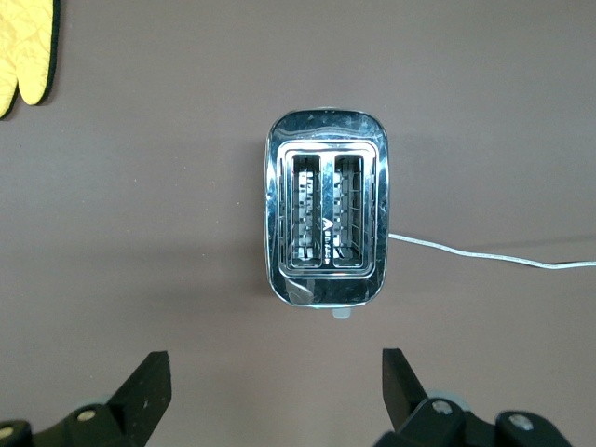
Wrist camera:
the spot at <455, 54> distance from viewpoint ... 596mm
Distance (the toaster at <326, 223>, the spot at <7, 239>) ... 570mm
